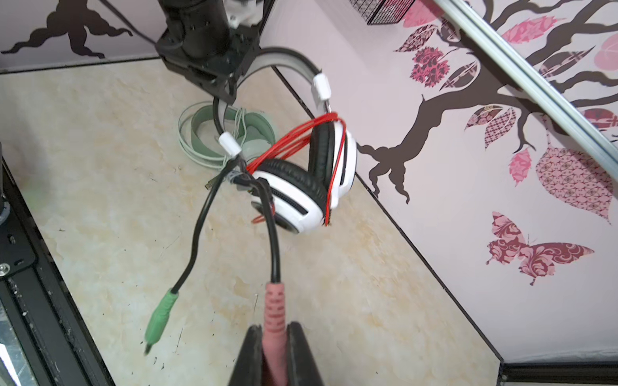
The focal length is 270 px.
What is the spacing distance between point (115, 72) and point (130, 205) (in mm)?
313

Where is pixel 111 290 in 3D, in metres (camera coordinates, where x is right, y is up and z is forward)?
(-0.302, -0.140, 0.373)

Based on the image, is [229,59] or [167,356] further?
[167,356]

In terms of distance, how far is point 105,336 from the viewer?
1.138 feet

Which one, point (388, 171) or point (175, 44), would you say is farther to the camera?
point (388, 171)

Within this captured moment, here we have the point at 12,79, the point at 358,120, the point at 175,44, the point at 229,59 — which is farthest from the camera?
the point at 358,120

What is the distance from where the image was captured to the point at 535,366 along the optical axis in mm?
783

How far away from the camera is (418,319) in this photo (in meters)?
0.696

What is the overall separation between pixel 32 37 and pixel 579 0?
1.008 metres

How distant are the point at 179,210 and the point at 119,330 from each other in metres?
0.201

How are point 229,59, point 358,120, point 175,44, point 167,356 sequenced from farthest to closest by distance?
point 358,120, point 167,356, point 229,59, point 175,44

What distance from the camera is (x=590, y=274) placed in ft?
2.179

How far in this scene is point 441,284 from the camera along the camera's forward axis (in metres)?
0.845

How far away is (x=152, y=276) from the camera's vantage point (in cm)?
41.3

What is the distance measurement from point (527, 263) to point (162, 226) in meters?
0.835

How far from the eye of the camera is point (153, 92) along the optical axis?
57.0 centimetres

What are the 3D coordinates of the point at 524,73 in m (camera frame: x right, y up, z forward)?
(0.397, 0.211, 0.553)

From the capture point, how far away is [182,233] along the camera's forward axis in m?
0.469

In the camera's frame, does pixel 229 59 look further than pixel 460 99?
No

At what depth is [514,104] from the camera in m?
0.615

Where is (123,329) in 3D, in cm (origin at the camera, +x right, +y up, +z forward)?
(-27.3, -18.8, 36.1)

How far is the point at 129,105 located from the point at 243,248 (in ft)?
1.238

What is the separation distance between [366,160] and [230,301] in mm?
571
